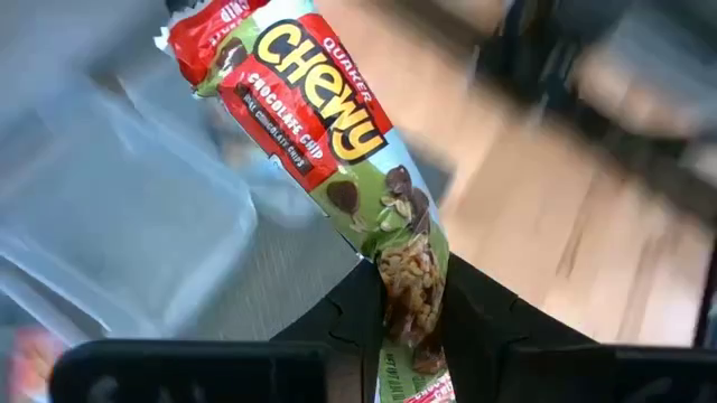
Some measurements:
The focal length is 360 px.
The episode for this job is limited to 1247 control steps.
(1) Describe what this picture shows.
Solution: A black gripper holds a wrapped Quaker Chewy chocolate chip granola bar, with a clear plastic container and a wood-look surface blurred in the background.
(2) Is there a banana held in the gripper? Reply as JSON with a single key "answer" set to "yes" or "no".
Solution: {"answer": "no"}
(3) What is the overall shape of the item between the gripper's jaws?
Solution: It is long and roughly rectangular, like a bar.
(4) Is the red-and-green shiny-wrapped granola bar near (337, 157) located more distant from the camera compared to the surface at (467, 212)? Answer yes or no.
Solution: No
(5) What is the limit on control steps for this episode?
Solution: 1247 control steps
